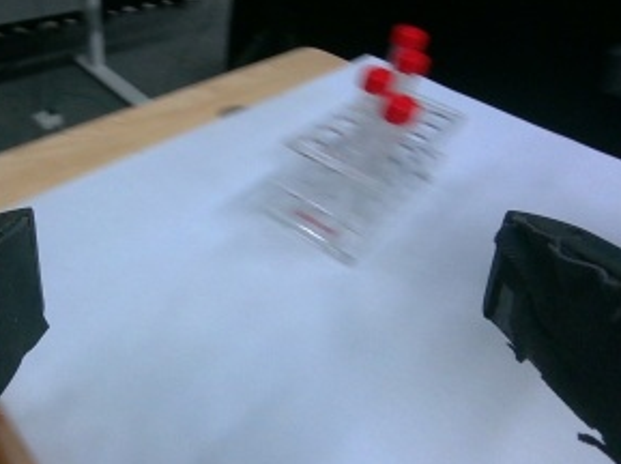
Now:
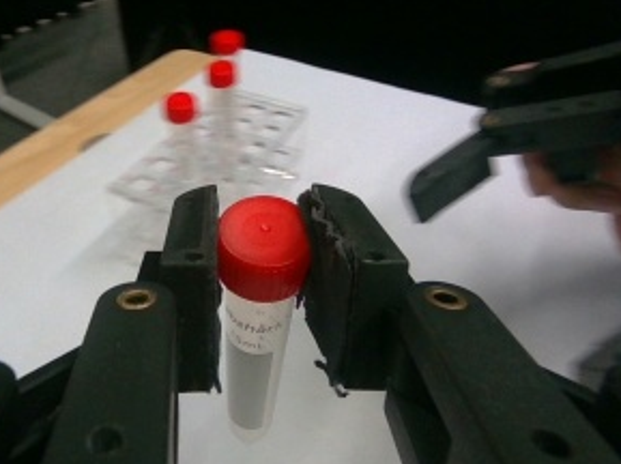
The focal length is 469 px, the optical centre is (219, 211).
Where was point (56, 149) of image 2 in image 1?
[197, 110]
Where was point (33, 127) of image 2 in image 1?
[124, 100]
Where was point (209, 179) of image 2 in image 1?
[375, 155]
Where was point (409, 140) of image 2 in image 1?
[542, 172]
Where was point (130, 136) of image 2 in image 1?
[270, 111]
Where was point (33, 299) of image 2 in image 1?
[184, 229]
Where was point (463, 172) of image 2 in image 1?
moved
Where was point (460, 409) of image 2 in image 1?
on the gripper
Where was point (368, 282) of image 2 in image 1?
on the gripper
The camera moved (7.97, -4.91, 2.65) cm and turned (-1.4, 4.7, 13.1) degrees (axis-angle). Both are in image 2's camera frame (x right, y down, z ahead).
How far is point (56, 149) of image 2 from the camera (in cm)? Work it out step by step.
In image 1: (197, 110)
Lens distortion: small
With the camera's turn undone = (197, 110) rotated by (1.4, -4.7, -13.1) degrees = (134, 109)
Shift in x = 134 - 56 = 78 px
Pixels from centre = 134 - 219 = -85 px
Depth = (focal length * move right - pixels from centre * move ahead) / shift = (469 * 7.97 - (-85) * 2.65) / 78 = (3737.93 - (-225.25)) / 78 = 3963.18 / 78 = 50.8 cm
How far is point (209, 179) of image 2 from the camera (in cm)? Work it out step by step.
In image 1: (375, 155)
Lens distortion: small
With the camera's turn undone = (375, 155) rotated by (1.4, -4.7, -13.1) degrees = (317, 116)
Shift in x = 317 - 209 = 108 px
Pixels from centre = 317 - 219 = 98 px
Depth = (focal length * move right - pixels from centre * move ahead) / shift = (469 * 7.97 - 98 * 2.65) / 108 = (3737.93 - 259.7) / 108 = 3478.23 / 108 = 32.2 cm
